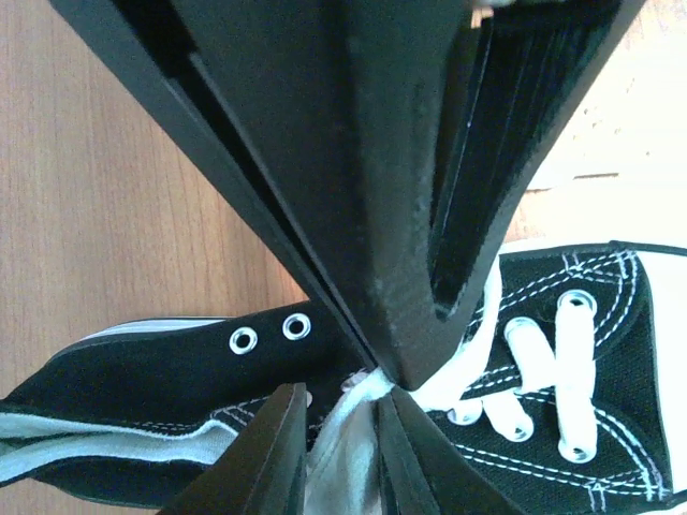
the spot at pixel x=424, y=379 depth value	77 mm
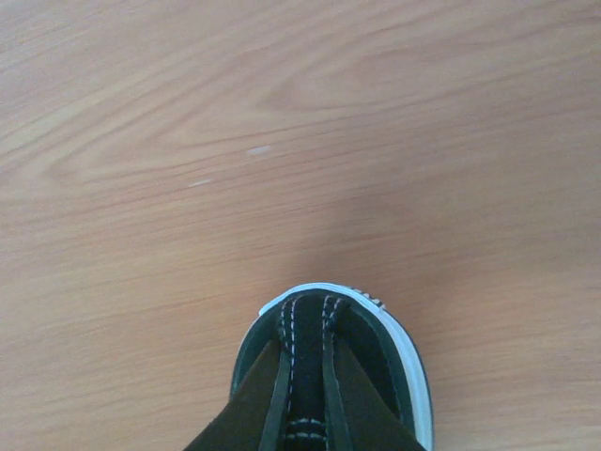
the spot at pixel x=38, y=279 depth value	214 mm
